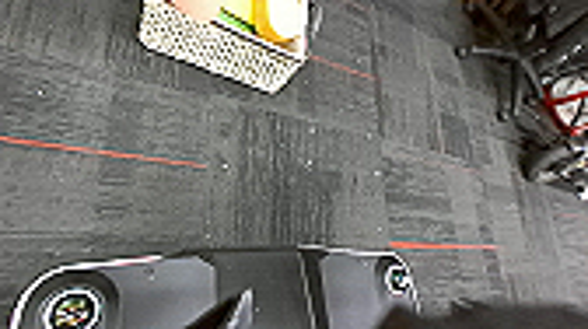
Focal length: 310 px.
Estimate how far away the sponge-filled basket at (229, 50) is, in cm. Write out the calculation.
True size ≈ 38.3 cm
Endpoints: (142, 26), (297, 69)
Size in pixels = √((297 − 142)² + (69 − 26)²) = 161 px
Distance = focal length × true size / size in pixels = 310 × 38.3 / 161 = 73.7 cm
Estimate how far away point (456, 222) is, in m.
1.243
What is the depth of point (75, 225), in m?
0.623
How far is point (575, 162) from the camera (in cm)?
151.2
